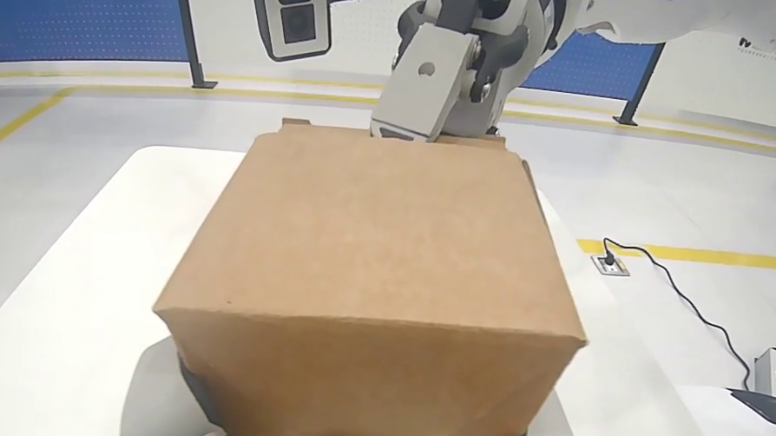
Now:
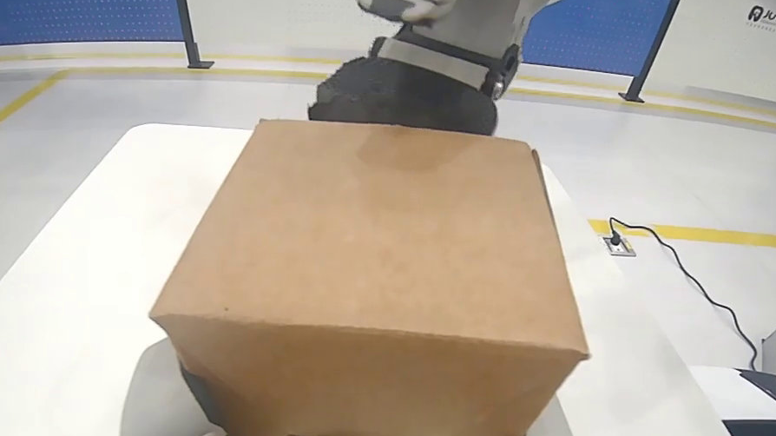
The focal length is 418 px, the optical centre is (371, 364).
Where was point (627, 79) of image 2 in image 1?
[620, 103]
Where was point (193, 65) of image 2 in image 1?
[197, 85]
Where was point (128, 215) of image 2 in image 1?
[133, 236]
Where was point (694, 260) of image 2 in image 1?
[687, 280]
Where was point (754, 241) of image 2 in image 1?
[746, 262]
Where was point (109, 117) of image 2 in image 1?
[114, 134]
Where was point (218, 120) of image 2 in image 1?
[221, 141]
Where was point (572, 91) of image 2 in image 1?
[567, 115]
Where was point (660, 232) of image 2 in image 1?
[654, 252]
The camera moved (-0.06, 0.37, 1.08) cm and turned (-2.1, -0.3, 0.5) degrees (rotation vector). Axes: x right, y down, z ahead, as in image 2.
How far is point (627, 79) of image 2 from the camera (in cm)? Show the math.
Match in image 1: (620, 103)
Lens distortion: too large to triangulate
Depth by eye ≈ 265.7 cm
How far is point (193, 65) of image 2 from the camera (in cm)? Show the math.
Match in image 1: (197, 85)
Lens distortion: too large to triangulate
Depth by eye ≈ 252.7 cm
